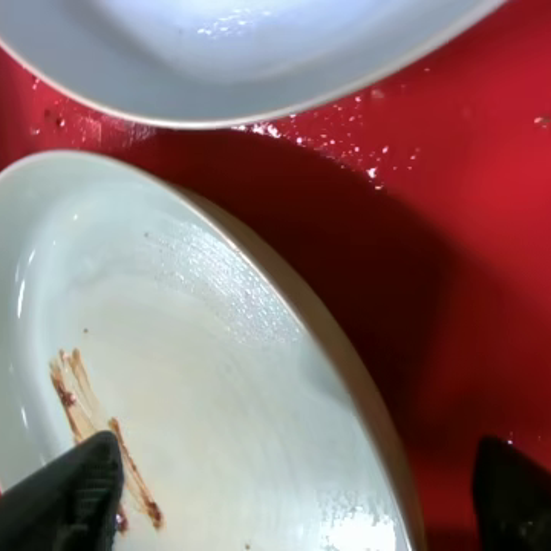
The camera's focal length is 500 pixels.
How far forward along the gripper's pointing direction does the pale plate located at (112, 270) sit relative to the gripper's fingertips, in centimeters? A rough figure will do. About 6 centimeters.
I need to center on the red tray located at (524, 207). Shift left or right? I'm going with right.
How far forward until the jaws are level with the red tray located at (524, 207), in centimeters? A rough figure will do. About 1 centimeter.
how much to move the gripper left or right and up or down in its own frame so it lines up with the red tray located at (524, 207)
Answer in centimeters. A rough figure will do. You'd move 4 centimeters to the right and 5 centimeters up.
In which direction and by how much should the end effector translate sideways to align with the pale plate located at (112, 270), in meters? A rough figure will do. Approximately 0.05 meters to the left.
